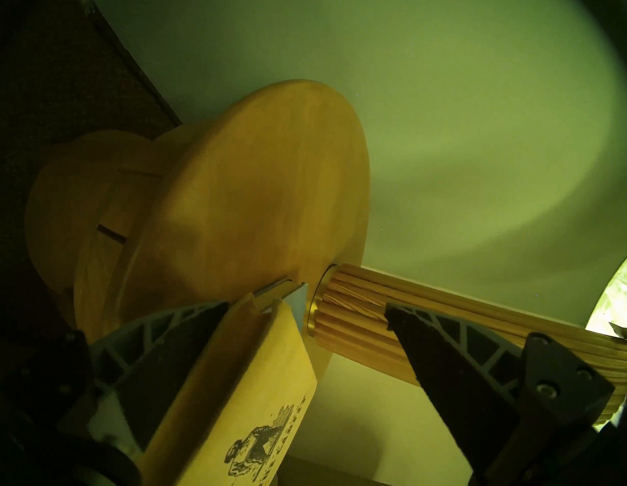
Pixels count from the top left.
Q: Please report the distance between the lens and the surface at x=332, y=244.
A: I'd estimate 12.9in.
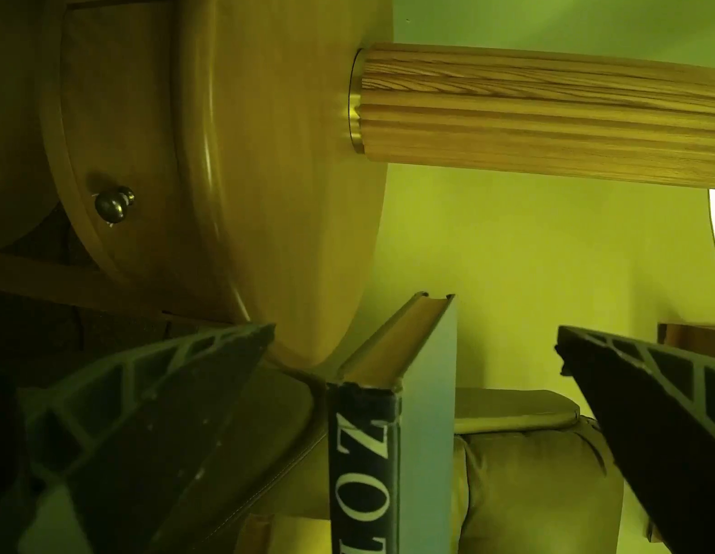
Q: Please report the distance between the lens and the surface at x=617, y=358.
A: I'd estimate 3.2in.
